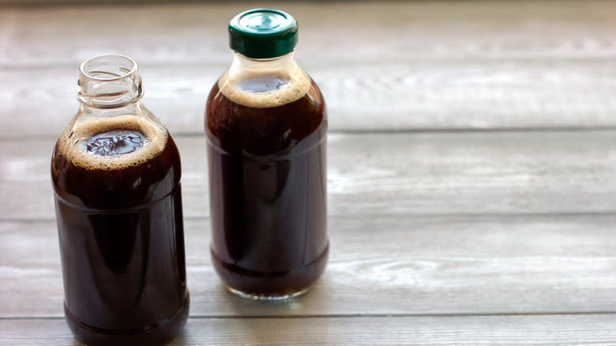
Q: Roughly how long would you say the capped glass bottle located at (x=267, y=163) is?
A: End to end, the capped glass bottle located at (x=267, y=163) spans about 6.8 inches.
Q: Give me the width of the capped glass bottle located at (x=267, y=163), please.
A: A grasp on the capped glass bottle located at (x=267, y=163) requires a jaw opening of about 2.7 inches.
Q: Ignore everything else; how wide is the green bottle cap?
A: The green bottle cap is roughly 1.5 inches across.
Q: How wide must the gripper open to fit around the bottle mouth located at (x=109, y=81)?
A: A grasp on the bottle mouth located at (x=109, y=81) requires a jaw opening of about 1.4 inches.
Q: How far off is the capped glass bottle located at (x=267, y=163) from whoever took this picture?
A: Seen from the camera, the capped glass bottle located at (x=267, y=163) lies at a depth of 29.5 inches.
